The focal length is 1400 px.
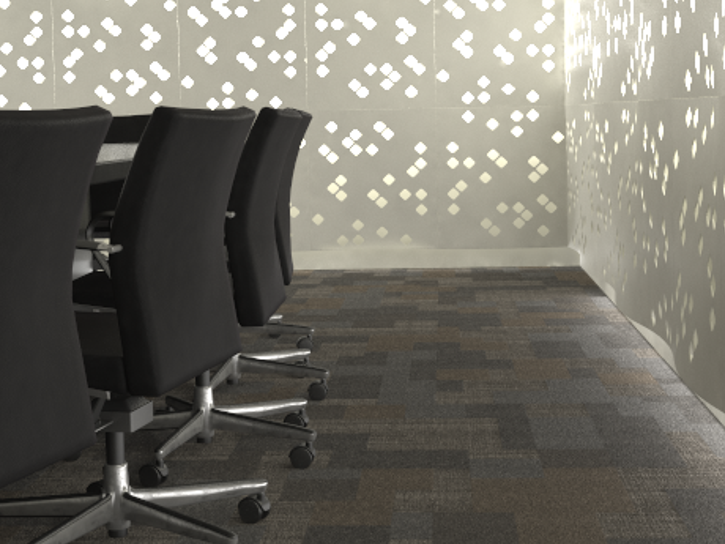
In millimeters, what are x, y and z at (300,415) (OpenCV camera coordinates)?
(-145, 331, 3261)

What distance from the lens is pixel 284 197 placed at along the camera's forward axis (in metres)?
3.60

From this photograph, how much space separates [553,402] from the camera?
355 cm

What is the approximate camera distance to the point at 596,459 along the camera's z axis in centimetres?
297

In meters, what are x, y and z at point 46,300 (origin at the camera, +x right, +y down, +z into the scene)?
(-0.40, 0.04, 1.75)

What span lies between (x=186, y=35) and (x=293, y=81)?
1.79 ft

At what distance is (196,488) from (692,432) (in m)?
1.26

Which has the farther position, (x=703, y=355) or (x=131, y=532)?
(x=703, y=355)

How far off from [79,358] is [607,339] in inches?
114

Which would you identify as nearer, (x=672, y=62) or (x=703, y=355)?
(x=703, y=355)

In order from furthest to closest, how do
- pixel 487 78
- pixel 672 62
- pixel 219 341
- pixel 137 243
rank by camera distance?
pixel 487 78 → pixel 672 62 → pixel 219 341 → pixel 137 243

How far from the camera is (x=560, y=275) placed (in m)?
6.26

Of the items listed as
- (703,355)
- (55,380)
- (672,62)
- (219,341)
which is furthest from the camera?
(672,62)

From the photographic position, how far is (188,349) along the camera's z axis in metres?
2.28

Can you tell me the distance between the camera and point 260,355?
3.82 m

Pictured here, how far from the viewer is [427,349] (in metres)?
4.38

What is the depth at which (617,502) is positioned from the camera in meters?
2.65

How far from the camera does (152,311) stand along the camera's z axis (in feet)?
7.11

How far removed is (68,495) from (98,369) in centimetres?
35

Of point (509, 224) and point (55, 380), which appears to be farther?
point (509, 224)

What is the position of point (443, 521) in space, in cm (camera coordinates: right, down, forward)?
(15, 45, 255)

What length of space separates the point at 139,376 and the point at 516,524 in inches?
30.5

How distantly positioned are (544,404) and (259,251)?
0.99 m
